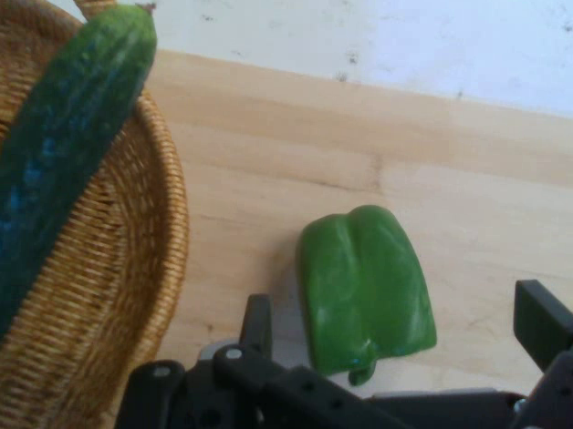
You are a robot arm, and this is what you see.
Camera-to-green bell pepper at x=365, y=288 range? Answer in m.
The z-distance from the camera to the green bell pepper at x=365, y=288 is 0.257 metres.
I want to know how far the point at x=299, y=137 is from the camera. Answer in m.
Measured from the camera, the point at x=299, y=137 is 0.337 metres away.
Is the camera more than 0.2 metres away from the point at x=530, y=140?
yes
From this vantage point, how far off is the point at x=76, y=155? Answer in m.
From the lens, the point at x=76, y=155 is about 0.238 metres away.
